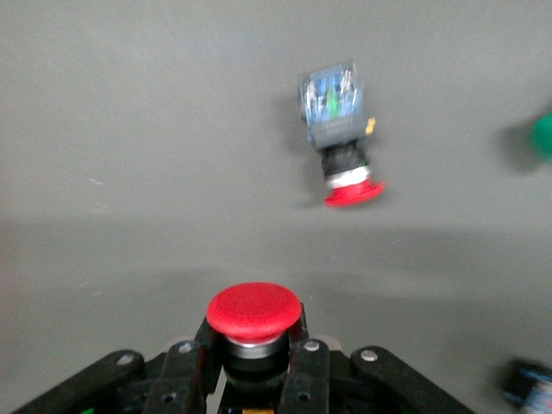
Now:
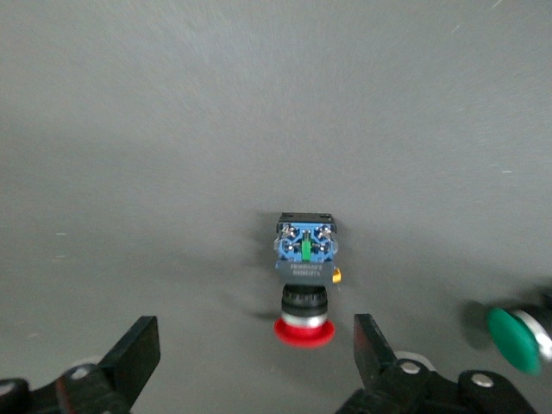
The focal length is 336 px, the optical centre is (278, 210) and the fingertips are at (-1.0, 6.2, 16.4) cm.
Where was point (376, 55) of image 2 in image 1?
out of view
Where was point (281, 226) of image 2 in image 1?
[303, 91]
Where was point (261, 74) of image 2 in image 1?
out of view
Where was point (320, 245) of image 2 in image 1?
[344, 97]
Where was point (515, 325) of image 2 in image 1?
out of view
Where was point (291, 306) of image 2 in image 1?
[333, 169]
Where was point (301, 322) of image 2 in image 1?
[348, 178]
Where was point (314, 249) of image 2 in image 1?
[340, 104]
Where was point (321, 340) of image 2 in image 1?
[372, 192]
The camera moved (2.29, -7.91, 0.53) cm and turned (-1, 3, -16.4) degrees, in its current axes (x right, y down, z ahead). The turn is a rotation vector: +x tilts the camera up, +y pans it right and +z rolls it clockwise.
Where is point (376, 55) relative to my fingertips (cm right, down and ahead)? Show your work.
In image 1: out of view, so can't triangulate
Depth by eye: about 19.8 cm
Right of the camera = (x - centre x) * depth / focal length = (376 - 278) * 19.8 / 336 = 5.8 cm
Down from the camera = (y - centre y) * depth / focal length = (55 - 210) * 19.8 / 336 = -9.1 cm
From the fingertips = (right, down, depth) - fingertips = (5.8, -9.1, 19.8) - (-1.0, 6.2, 16.4) = (6.8, -15.3, 3.4) cm
Between the fingers? no
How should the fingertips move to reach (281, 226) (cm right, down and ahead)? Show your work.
In image 1: (303, 91)
Lens distortion: small
Corrected for the turn = (303, 91) rotated by (1, -3, 16.4) degrees = (319, 95)
Disparity in y = 95 - 226 = -131 px
Pixels from centre = 95 - 210 = -115 px
Depth = (focal length * move down - pixels from centre * move ahead) / disparity = (336 * (-7.91) - (-115) * 0.53) / (-131) = (-2657.76 - (-60.95)) / (-131) = -2596.81 / (-131) = 19.8 cm
Right of the camera = (x - centre x) * depth / focal length = (281 - 278) * 19.8 / 336 = 0.2 cm
Down from the camera = (y - centre y) * depth / focal length = (226 - 210) * 19.8 / 336 = 0.9 cm
From the fingertips = (right, down, depth) - fingertips = (0.2, 0.9, 19.8) - (-1.0, 6.2, 16.4) = (1.2, -5.3, 3.4) cm
Between the fingers? no
